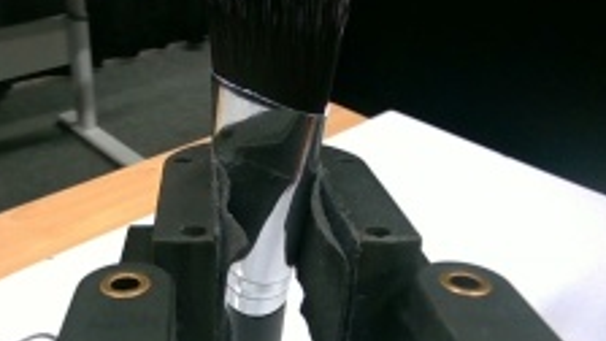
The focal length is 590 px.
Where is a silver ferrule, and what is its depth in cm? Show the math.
Position in the image: (263, 133)
Endpoints: (220, 196), (306, 201)
Size in pixels = √((306 - 220)² + (201 - 196)²) = 86 px
Actual size ≈ 1.4 cm
Depth = focal length · actual size / size in pixels = 590 · 1.4 / 86 = 9.6 cm
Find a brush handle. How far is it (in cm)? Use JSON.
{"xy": [255, 331], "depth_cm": 11.0}
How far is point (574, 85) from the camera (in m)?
0.876
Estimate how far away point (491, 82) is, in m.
1.003
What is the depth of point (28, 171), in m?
1.851
